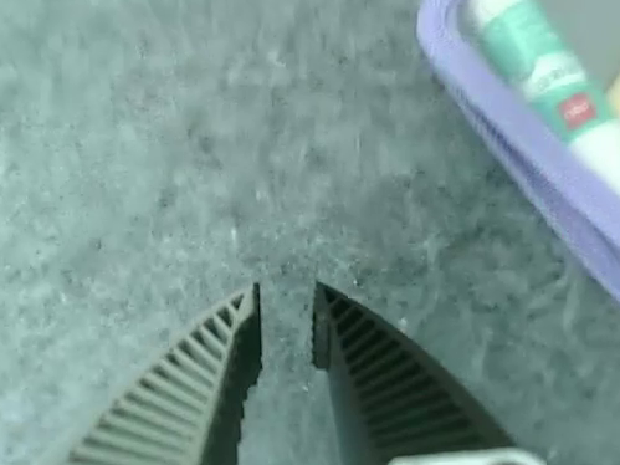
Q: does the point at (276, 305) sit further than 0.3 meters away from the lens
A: no
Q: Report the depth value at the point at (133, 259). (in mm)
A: 171 millimeters
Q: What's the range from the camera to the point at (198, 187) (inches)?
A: 7.0 inches
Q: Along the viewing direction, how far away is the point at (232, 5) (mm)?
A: 199 millimeters
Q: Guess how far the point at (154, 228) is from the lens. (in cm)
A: 17.4 centimeters
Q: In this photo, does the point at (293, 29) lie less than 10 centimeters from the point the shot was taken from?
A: no
